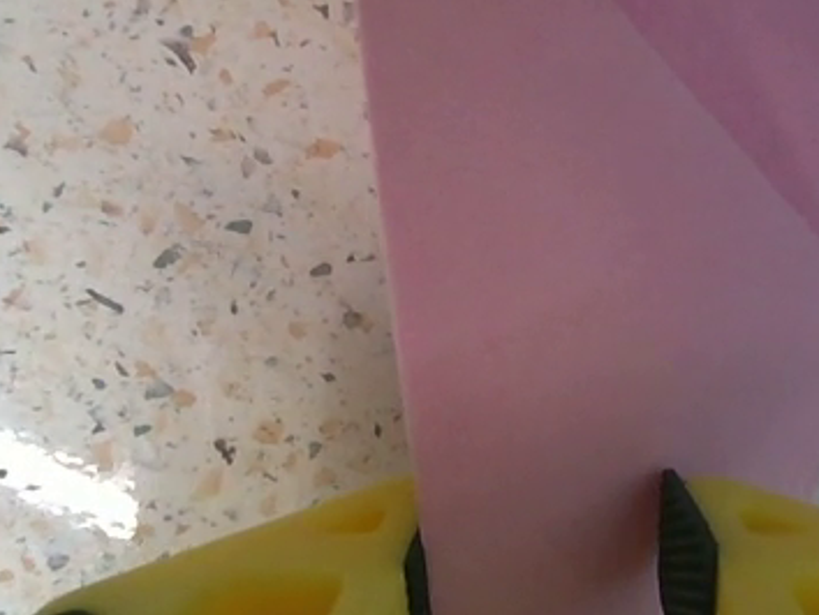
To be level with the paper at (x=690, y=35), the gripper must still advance 33 millimeters.
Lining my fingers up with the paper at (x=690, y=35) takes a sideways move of 15 millimeters right.
